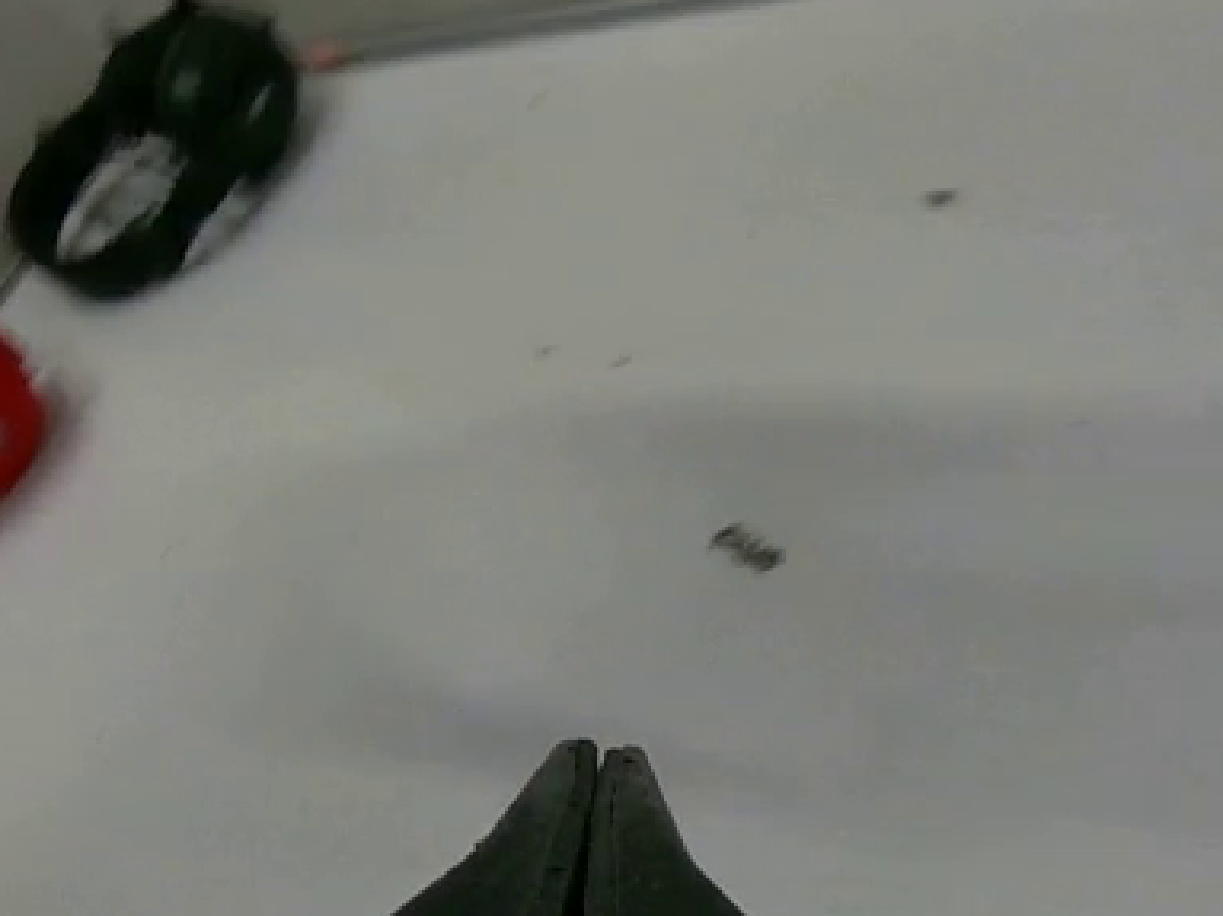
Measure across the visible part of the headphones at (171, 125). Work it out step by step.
True span ≈ 17.5 cm
Endpoints: (85, 295), (230, 11)
Apparent span = √((230 − 85)² + (295 − 11)²) = 319 px
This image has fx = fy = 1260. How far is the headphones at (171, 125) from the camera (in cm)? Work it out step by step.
Depth = focal length × true span / apparent span = 1260 × 17.5 / 319 = 69.1 cm
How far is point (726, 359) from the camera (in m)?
0.482
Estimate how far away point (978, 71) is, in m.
0.514
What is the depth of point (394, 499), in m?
0.514
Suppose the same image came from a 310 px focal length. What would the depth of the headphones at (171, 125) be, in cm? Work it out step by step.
Depth = focal length × true span / apparent span = 310 × 17.5 / 319 = 17.0 cm
